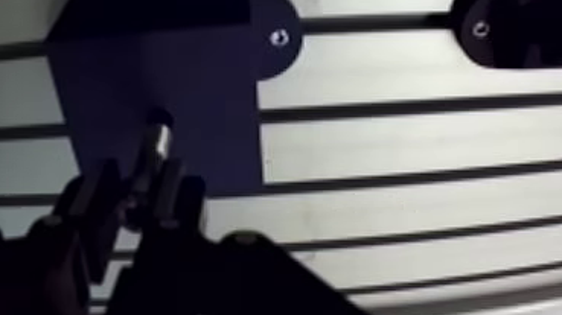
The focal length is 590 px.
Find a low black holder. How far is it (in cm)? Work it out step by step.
Pixel: (169, 37)
Endpoints: (48, 37), (257, 82)
Size in the image = sqrt((257 - 48)^2 + (82 - 37)^2) = 214 px
Actual size ≈ 7.7 cm
Distance from the camera = focal length * actual size / size in the image = 590 * 7.7 / 214 = 21.2 cm
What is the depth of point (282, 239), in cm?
35.3
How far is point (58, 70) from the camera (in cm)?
20.2
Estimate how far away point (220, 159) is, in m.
0.23
